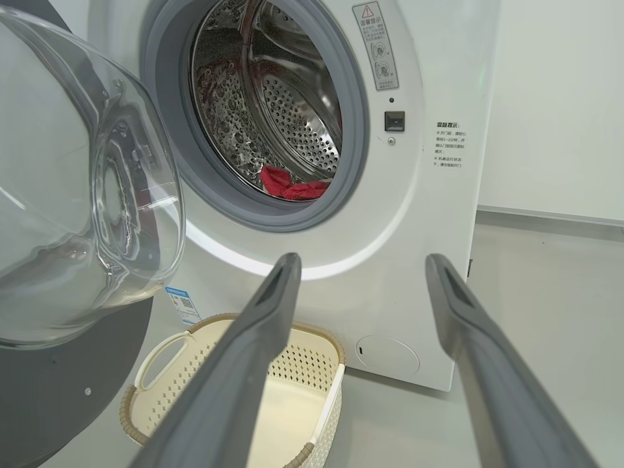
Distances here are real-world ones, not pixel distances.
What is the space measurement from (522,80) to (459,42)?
0.600 metres

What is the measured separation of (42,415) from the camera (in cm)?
28.1

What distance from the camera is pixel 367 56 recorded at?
0.300m

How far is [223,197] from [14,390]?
1.007 feet

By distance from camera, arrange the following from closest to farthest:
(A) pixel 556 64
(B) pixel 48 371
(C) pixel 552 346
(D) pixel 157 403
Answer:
1. (B) pixel 48 371
2. (D) pixel 157 403
3. (C) pixel 552 346
4. (A) pixel 556 64

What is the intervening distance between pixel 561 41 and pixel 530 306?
57.4 centimetres

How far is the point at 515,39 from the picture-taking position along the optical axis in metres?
0.645

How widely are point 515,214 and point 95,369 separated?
106.9cm

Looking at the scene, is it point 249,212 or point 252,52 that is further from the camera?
point 252,52

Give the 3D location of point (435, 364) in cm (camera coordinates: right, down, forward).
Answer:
(18.6, 19.8, 46.3)

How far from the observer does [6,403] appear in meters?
0.254

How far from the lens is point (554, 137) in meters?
0.709

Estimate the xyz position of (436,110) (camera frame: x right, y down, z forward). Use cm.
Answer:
(11.3, -11.3, 28.0)

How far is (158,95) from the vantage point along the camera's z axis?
43.3 centimetres

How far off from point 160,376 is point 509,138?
89.2cm

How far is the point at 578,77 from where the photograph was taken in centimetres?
62.5

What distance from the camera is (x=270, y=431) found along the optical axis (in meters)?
0.502

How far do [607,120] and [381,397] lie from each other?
0.781 metres

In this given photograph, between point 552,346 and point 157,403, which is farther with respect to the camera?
point 552,346

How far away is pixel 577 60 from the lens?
2.006 feet

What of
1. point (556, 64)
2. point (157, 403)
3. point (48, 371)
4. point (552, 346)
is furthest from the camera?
point (556, 64)

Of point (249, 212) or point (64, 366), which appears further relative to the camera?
point (249, 212)

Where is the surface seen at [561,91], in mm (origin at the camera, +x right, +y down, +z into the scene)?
(566, -325, 655)
